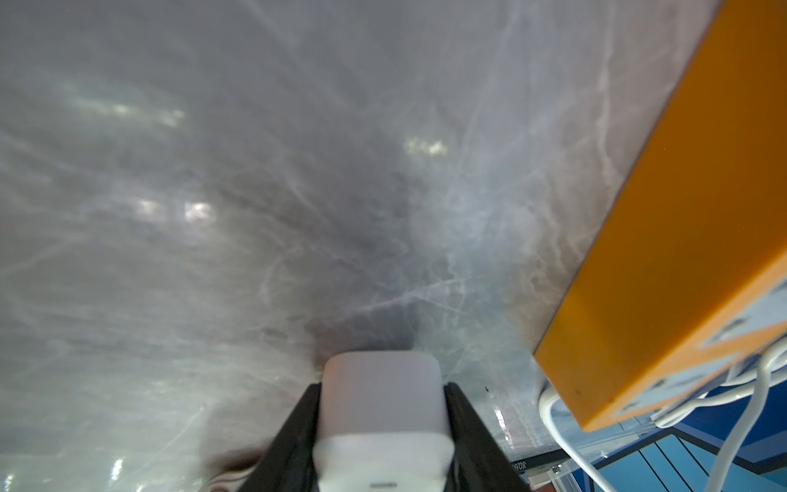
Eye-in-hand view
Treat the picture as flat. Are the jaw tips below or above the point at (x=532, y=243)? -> The jaw tips appear below the point at (x=532, y=243) in the picture.
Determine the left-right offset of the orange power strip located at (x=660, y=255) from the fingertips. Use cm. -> Looks like 6.8 cm right.
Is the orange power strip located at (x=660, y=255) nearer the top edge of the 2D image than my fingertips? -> Yes.
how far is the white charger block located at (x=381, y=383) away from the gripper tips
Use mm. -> The white charger block located at (x=381, y=383) is 17 mm away.
